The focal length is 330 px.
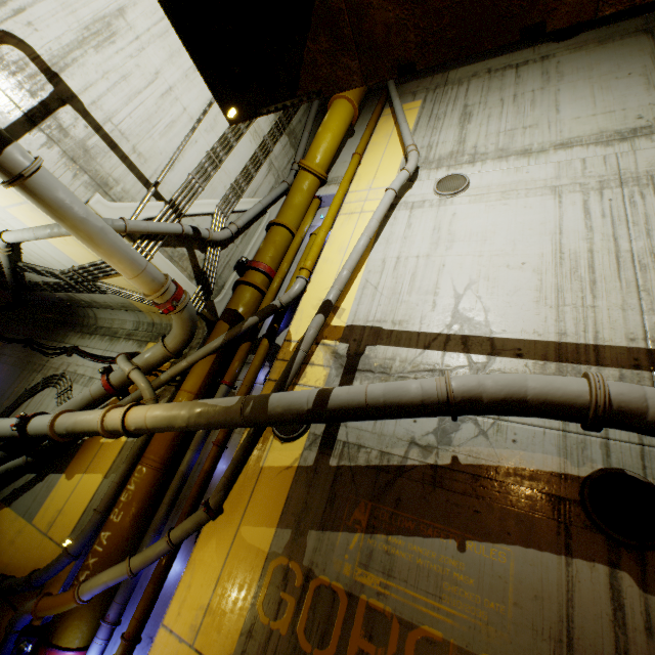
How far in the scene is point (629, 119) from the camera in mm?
7027

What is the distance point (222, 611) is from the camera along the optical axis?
4.69m

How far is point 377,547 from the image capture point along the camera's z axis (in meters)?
4.44

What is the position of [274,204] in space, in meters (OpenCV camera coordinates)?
(-1.62, -3.78, 10.05)

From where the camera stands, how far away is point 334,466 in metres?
5.25

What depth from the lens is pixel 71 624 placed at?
521 cm

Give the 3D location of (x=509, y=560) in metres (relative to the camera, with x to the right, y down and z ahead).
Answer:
(2.15, 2.76, 3.88)

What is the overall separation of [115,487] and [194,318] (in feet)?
11.9

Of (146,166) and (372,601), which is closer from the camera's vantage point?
(372,601)

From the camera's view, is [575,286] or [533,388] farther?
[575,286]

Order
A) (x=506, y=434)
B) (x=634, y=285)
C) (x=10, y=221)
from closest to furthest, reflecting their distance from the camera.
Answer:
(x=506, y=434) < (x=634, y=285) < (x=10, y=221)

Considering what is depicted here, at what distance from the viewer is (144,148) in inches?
257

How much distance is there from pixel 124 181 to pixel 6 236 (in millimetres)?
3250

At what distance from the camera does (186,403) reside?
5.55m

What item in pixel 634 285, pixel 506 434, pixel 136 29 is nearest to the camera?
pixel 506 434

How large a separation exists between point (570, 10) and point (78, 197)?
22.6 feet

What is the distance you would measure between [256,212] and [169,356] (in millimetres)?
4399

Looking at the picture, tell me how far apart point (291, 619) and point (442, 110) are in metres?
12.6

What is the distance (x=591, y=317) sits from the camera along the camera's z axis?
5.06 m

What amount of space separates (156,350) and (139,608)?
15.2 feet

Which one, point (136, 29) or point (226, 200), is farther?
point (226, 200)

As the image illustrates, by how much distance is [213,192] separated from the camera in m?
8.09

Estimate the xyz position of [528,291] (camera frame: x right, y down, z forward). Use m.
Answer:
(3.49, -0.63, 5.69)
